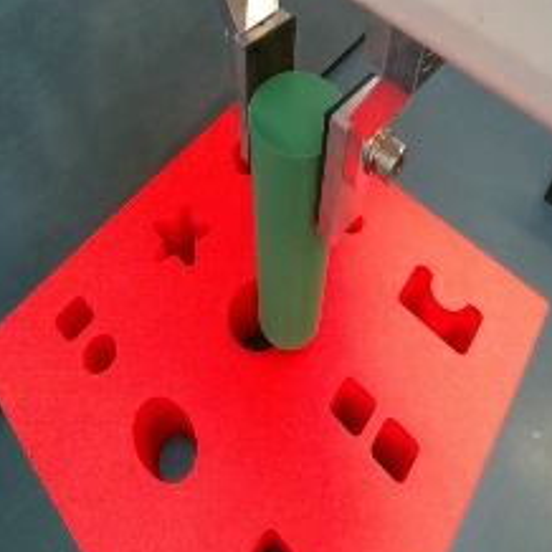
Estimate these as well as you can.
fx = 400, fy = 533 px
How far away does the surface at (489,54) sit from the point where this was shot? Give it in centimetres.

6.3 cm.

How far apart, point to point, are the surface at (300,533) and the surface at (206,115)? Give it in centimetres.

24.0 cm.

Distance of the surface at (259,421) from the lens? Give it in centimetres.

19.8 cm.

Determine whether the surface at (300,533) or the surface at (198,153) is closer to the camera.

The surface at (300,533).

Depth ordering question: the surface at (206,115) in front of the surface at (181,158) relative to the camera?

No.

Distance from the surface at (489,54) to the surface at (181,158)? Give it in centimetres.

23.7 cm.

